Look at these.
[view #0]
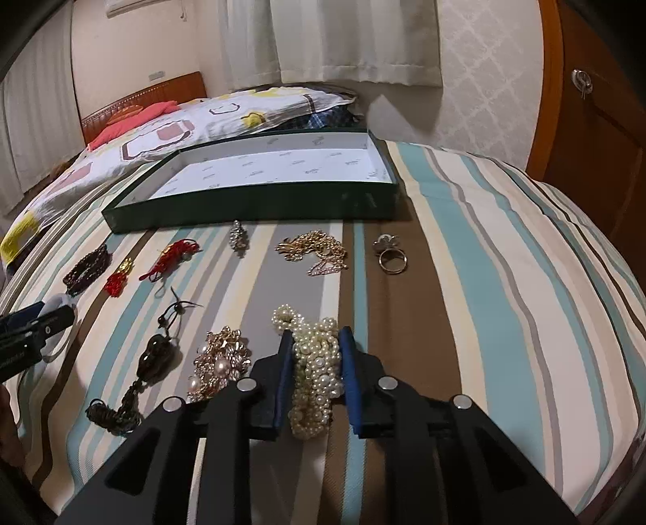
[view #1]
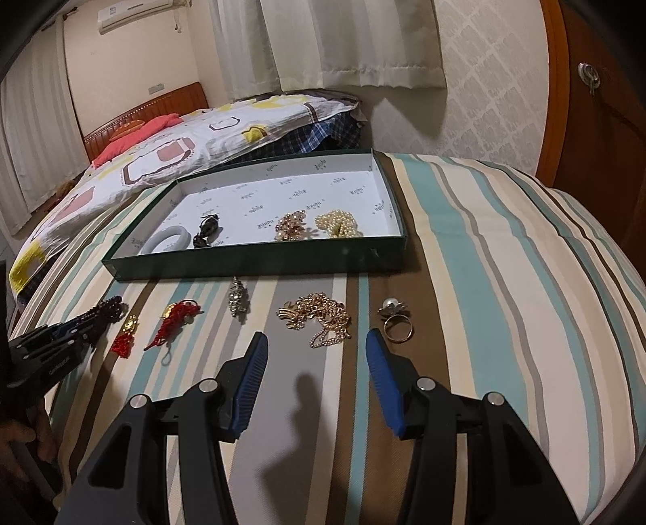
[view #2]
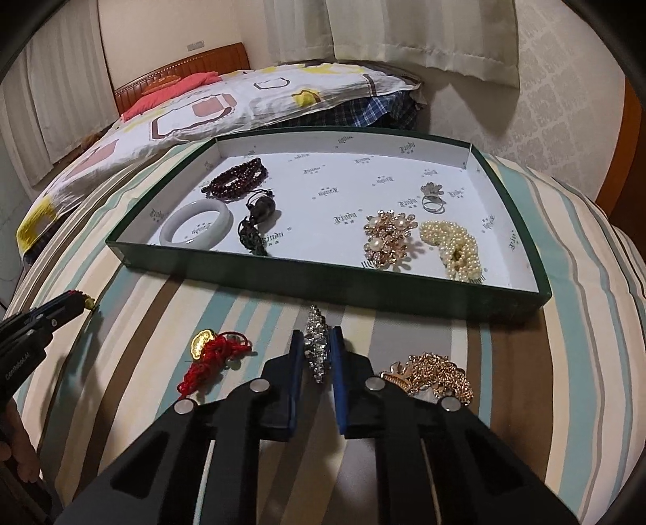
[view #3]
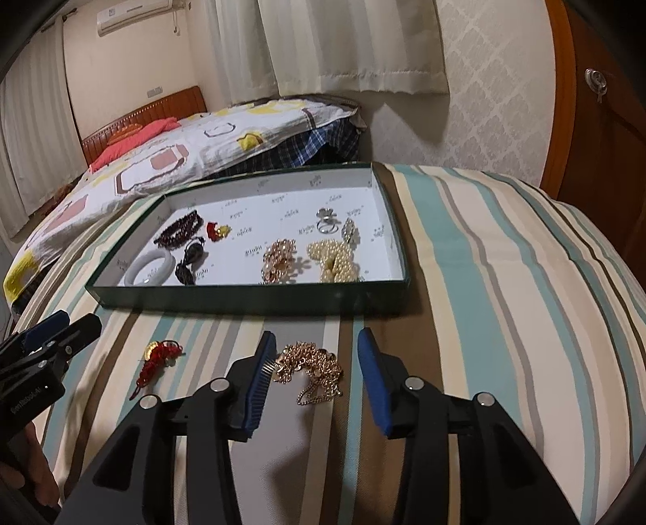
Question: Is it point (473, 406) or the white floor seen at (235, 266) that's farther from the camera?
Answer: white floor seen at (235, 266)

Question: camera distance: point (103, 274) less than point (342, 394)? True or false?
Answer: false

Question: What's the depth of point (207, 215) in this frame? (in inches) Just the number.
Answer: 12.6

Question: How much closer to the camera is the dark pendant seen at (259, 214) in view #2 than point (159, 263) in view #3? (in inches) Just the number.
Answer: 2.7

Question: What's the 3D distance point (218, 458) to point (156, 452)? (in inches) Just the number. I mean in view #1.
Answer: 0.9

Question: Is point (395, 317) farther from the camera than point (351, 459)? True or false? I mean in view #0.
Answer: true

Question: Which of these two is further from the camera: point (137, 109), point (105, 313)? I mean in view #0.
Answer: point (137, 109)

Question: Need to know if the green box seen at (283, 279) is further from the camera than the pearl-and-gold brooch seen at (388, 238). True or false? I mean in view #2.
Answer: false

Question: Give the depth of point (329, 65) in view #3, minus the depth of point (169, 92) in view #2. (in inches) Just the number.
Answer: -26.2

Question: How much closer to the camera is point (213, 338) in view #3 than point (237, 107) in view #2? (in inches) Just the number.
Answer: 14.9

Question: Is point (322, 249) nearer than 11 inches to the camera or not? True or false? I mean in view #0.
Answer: true

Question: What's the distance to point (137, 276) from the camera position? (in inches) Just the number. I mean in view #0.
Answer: 6.9

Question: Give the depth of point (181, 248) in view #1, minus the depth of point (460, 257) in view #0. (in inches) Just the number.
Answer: 3.4

